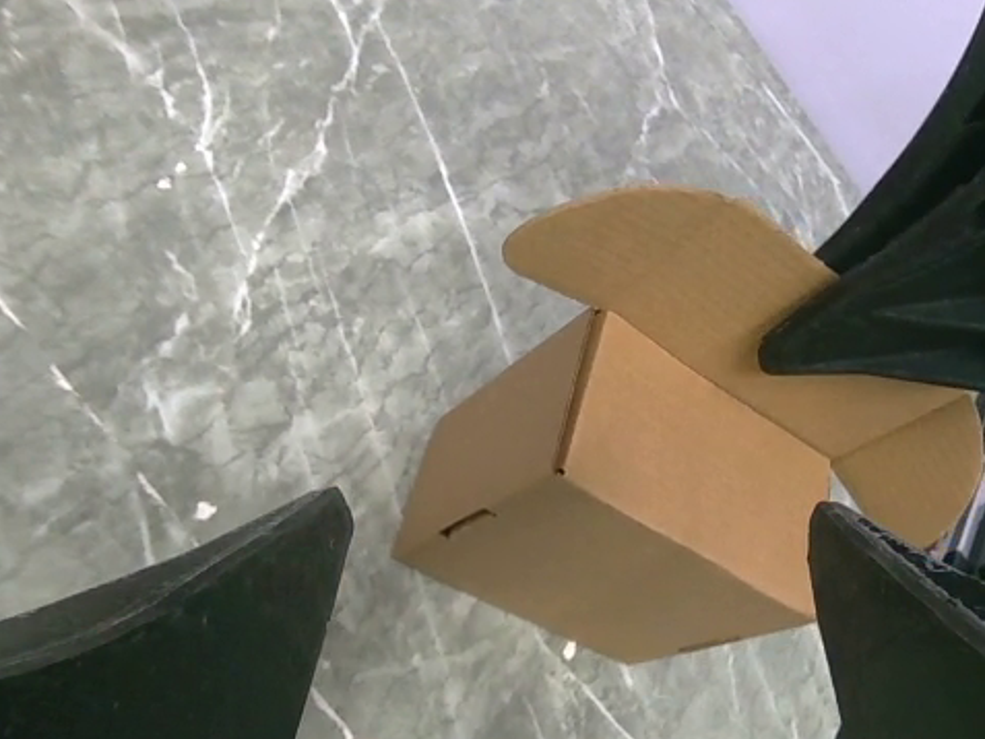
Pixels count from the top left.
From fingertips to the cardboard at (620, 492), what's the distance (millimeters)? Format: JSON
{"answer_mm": 75}
